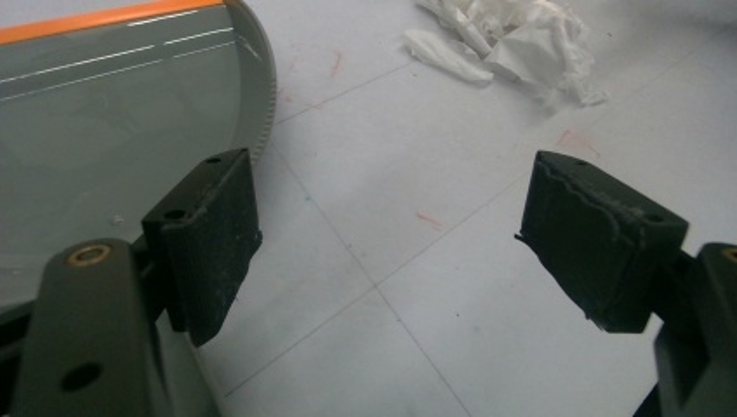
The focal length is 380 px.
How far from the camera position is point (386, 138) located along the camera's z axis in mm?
195

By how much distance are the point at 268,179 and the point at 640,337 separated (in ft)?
0.615

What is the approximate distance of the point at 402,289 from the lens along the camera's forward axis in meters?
0.163

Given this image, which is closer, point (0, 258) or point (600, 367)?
point (0, 258)

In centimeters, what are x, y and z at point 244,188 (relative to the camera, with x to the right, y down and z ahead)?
(-3.3, -0.5, 9.9)

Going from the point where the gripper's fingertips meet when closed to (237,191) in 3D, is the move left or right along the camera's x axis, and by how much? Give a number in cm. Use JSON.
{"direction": "left", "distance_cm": 3.8}

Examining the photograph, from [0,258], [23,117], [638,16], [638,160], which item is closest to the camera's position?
[0,258]

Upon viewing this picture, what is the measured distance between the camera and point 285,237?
16.3 cm

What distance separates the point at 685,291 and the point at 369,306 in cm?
10.8

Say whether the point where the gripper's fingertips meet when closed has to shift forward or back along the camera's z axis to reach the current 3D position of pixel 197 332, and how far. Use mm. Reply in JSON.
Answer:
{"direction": "back", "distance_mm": 28}

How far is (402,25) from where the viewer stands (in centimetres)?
23.4

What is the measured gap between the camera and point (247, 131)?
6.85 inches

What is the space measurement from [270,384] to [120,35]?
0.184m

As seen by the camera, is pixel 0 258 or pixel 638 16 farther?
pixel 638 16

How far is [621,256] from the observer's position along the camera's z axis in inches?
2.99

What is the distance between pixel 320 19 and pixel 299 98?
0.061m

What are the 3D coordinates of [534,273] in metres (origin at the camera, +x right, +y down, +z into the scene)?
(0.078, 0.031, 0.177)

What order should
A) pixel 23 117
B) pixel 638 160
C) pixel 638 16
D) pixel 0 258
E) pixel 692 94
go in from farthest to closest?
1. pixel 638 16
2. pixel 692 94
3. pixel 638 160
4. pixel 23 117
5. pixel 0 258

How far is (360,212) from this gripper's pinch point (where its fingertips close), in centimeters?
6.7

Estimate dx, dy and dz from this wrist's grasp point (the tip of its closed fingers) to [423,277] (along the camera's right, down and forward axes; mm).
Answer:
(19, 35, 59)

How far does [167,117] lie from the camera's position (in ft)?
0.577

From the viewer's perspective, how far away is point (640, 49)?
0.269m

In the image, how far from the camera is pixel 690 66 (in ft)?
0.890

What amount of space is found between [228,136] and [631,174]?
0.727ft

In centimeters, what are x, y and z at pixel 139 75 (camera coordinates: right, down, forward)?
(-11.1, -6.5, 18.2)

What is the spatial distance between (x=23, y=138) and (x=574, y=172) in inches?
8.21
